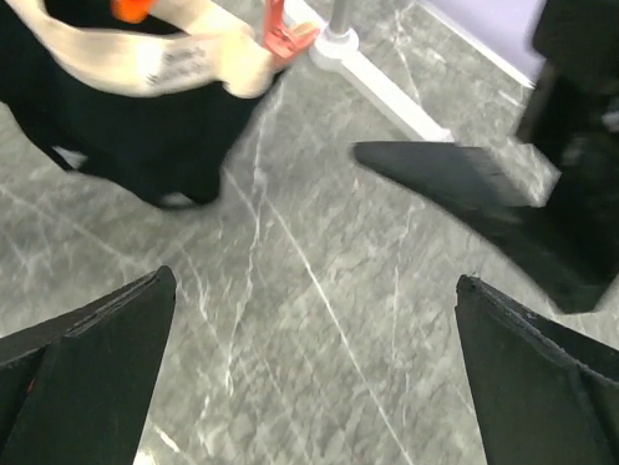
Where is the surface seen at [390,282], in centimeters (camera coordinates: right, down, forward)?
(8.1, 5.0, 48.7)

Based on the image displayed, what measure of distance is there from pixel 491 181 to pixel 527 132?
33mm

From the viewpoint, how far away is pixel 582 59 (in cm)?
19.1

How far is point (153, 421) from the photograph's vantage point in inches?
15.68

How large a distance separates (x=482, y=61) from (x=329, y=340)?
446 millimetres

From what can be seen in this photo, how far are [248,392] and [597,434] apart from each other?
1.246 ft

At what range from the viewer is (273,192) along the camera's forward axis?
1.661 ft

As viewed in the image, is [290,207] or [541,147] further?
[290,207]

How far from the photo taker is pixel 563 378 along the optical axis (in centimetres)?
7.8

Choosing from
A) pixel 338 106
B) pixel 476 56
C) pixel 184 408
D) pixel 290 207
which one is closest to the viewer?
pixel 184 408

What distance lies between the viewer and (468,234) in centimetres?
52.6

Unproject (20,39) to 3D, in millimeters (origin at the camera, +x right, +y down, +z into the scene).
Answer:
(-159, -106, 273)

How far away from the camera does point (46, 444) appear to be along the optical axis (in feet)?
0.286

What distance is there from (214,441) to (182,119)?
256 millimetres

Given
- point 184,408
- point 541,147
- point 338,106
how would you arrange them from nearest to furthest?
point 541,147 → point 184,408 → point 338,106

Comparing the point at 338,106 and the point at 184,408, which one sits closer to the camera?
the point at 184,408

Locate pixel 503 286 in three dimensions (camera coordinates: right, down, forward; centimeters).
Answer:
(20.7, 5.7, 50.8)

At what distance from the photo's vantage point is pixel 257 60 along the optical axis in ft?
0.943

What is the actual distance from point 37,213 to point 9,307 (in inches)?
3.45

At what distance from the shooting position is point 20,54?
0.918 ft

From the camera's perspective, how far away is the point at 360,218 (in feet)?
1.677

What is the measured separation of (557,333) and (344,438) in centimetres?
35.7

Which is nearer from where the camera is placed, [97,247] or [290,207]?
[97,247]
